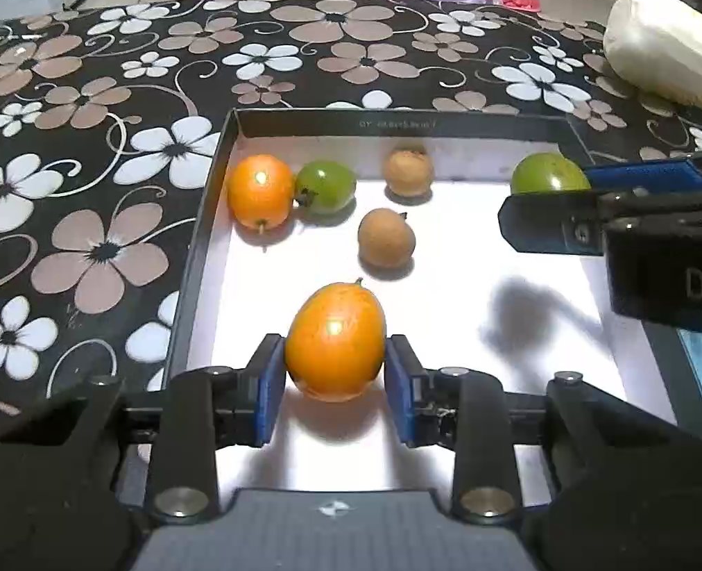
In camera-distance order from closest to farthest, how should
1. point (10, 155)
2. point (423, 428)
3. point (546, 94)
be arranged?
point (423, 428) → point (10, 155) → point (546, 94)

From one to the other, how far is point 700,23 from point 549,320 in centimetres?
31.4

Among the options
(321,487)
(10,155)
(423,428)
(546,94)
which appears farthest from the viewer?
(546,94)

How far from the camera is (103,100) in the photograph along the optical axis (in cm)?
31.3

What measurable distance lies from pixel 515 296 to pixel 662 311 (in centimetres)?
13.7

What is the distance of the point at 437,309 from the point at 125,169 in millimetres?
187

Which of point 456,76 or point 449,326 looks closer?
point 449,326

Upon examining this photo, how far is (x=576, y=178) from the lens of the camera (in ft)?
0.534

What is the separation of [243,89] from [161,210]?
12.4 centimetres

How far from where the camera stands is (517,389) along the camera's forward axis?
195 mm

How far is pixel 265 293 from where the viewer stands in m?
0.219

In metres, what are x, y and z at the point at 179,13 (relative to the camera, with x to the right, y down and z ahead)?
(-0.156, -0.243, 0.405)

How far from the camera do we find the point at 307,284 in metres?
0.223

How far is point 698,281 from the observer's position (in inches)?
3.08

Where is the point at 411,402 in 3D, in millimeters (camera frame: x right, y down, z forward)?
(14, 27, 115)

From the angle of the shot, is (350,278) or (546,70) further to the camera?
(546,70)

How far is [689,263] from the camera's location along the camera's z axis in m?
0.079

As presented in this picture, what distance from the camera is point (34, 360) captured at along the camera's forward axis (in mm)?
191

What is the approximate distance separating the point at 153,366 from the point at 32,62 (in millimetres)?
328

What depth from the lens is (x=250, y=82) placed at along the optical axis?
33.2cm

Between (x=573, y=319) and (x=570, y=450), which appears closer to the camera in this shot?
(x=570, y=450)

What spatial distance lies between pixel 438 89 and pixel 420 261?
16.6cm

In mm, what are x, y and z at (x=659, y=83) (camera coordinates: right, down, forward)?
(254, -157, 345)
